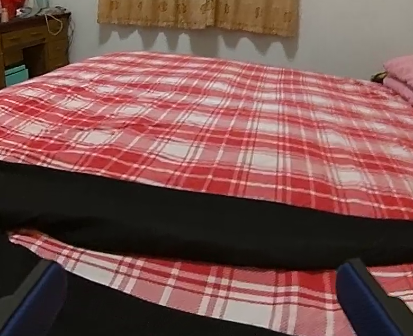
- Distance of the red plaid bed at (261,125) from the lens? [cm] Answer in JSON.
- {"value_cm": 72.7}
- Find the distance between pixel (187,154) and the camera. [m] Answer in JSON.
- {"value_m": 0.582}
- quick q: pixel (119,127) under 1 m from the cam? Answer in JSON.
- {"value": true}
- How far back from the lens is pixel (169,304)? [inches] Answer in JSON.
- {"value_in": 11.7}
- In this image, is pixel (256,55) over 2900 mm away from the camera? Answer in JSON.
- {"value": false}
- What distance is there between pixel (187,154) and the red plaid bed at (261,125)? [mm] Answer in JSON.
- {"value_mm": 227}
